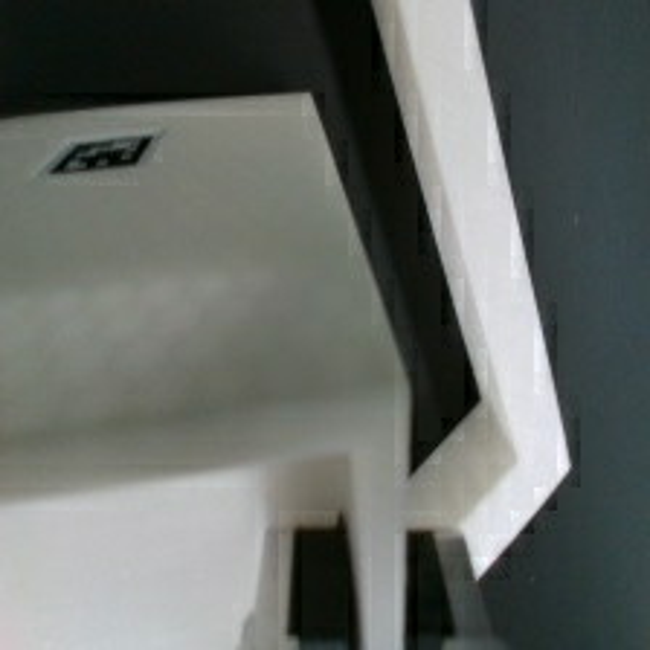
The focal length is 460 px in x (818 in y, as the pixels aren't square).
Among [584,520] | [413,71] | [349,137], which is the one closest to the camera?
[413,71]

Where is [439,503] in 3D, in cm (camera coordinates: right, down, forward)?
(4.8, 4.5, 19.9)

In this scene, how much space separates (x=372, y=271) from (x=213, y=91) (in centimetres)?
7.3

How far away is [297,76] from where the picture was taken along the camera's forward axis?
6.54 inches

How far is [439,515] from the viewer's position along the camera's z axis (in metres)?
0.196

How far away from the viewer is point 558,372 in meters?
0.219

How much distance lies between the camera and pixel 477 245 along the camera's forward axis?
0.162 meters

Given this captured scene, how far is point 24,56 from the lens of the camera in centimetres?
14.7

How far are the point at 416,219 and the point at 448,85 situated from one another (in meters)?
0.044

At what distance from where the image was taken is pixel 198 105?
0.521ft

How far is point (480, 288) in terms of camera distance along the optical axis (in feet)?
0.545

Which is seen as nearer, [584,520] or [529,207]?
[529,207]

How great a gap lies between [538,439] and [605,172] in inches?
2.92

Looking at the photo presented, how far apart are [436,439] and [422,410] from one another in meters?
0.012

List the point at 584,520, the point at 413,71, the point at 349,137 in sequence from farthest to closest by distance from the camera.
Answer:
the point at 584,520 → the point at 349,137 → the point at 413,71

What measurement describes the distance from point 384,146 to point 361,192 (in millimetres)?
13

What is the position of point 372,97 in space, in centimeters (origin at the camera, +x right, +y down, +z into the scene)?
(1.6, -4.7, 17.3)

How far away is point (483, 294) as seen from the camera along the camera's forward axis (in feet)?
0.547

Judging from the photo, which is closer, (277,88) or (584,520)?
(277,88)

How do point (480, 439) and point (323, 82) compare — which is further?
point (480, 439)

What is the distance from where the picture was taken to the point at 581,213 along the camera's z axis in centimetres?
20.3

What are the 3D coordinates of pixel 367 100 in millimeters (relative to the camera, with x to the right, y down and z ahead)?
(14, -47, 173)

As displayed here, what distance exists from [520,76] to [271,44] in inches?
3.90
